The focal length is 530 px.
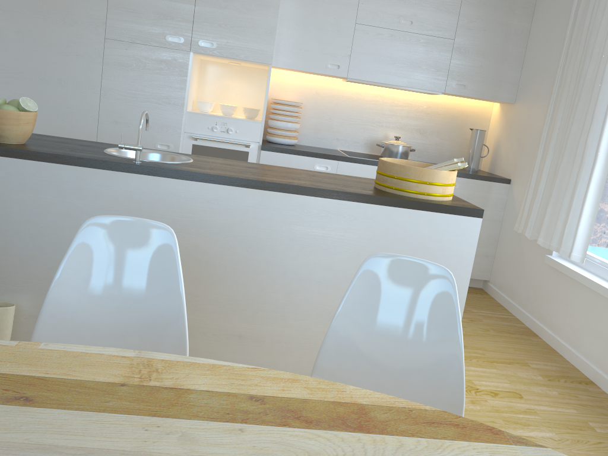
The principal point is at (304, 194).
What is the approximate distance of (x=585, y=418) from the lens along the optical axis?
2548mm

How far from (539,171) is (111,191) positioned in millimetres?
2866

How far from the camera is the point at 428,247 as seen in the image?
232 cm

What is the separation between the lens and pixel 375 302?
5.00ft

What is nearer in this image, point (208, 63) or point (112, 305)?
point (112, 305)

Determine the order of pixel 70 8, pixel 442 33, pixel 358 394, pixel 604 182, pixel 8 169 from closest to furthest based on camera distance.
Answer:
pixel 358 394 → pixel 8 169 → pixel 604 182 → pixel 70 8 → pixel 442 33

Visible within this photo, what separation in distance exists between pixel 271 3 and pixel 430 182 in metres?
2.11

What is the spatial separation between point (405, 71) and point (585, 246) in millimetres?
1874

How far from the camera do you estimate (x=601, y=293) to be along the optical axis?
2.92m

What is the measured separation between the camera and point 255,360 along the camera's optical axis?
2348 mm

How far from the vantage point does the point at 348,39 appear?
408 centimetres

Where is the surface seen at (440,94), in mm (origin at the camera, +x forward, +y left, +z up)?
(4284, -1111, 816)

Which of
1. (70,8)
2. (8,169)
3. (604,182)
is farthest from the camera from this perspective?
(70,8)

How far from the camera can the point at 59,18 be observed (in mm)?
3693

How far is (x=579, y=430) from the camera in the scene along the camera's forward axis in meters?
2.43

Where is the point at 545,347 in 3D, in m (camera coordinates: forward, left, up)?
(3.36, -1.54, -0.97)

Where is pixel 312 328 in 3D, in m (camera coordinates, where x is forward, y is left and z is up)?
(2.34, -0.04, -0.59)

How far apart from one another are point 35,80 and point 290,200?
255 cm

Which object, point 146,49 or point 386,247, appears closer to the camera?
point 386,247

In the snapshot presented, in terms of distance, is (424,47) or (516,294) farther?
(424,47)

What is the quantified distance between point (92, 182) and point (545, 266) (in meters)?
2.93

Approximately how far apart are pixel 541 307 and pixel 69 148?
10.1ft

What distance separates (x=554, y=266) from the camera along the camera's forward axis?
133 inches
